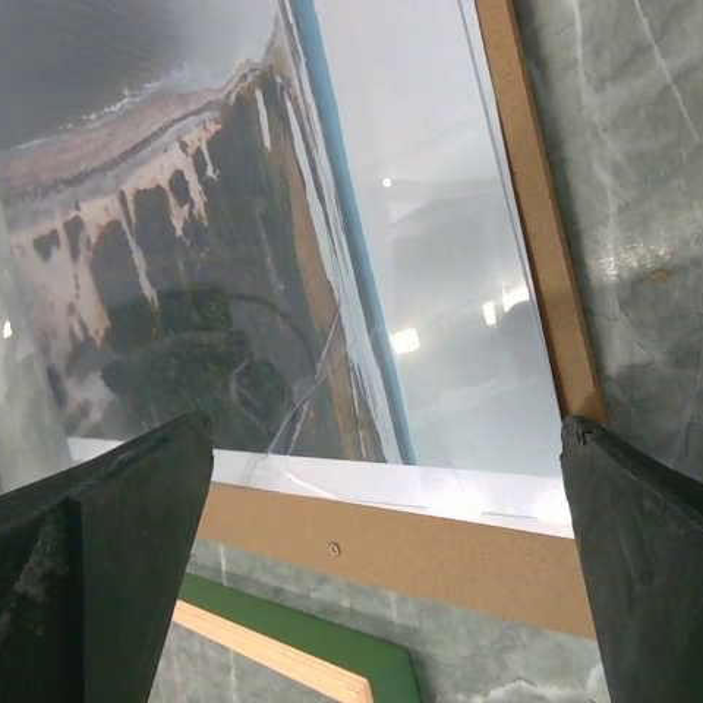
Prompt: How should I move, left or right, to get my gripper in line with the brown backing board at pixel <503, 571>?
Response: Right.

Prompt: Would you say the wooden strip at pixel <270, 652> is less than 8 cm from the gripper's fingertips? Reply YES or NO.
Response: NO.

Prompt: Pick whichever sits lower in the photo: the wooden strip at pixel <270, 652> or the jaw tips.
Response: The wooden strip at pixel <270, 652>.

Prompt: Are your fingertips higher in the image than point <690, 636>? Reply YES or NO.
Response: YES.

